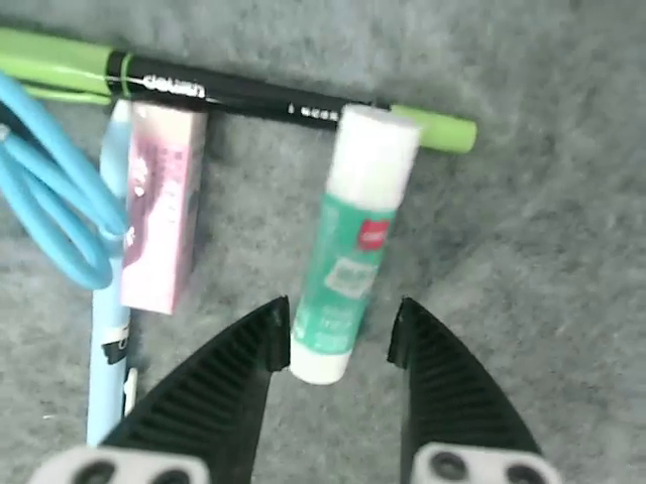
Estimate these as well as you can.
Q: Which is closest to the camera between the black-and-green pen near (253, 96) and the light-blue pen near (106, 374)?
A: the black-and-green pen
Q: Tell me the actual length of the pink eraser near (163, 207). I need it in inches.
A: 2.5 inches
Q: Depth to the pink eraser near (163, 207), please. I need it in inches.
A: 5.4 inches
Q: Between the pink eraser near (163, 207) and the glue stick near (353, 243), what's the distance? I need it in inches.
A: 2.4 inches
